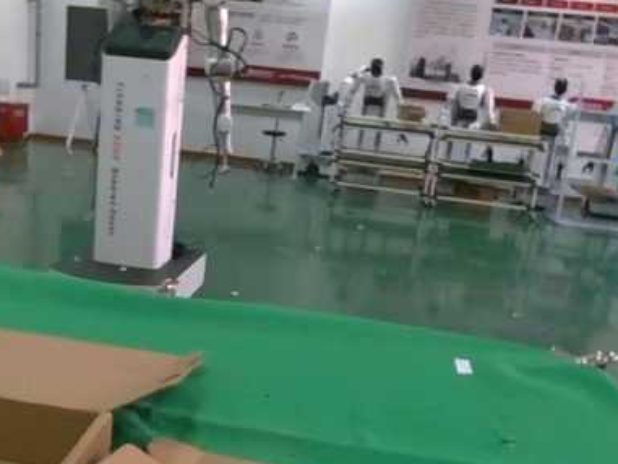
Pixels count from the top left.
- Estimate the real-world distance between the spot at (476, 60) and the spot at (571, 258). Use a full sentence.
- A straight line from the spot at (476, 60) to the spot at (571, 258) would be 259cm long.
- How long would a straight line from the spot at (443, 117) to the spot at (299, 292) be? Use a full sentence.
- The 3D distance between the spot at (443, 117) and the spot at (299, 292) comes to 351cm.
- The spot at (299, 292) further away than the spot at (571, 258)?
- no
- is the camera less than 1600cm away from the spot at (310, 172)
- yes
- I need to know which of the spot at (364, 253) and the spot at (476, 60) is farther from the camera. Use a full sentence.
- Out of the spot at (364, 253) and the spot at (476, 60), the one further from the camera is the spot at (476, 60).
- Is it the spot at (352, 442) or the spot at (443, 117) that's farther from the camera? Use a full sentence.
- Of the spot at (352, 442) and the spot at (443, 117), the one farther from the camera is the spot at (443, 117).
- How far does the spot at (310, 172) sit from the spot at (352, 442)? Use a full sentence.
- The spot at (352, 442) and the spot at (310, 172) are 623cm apart.
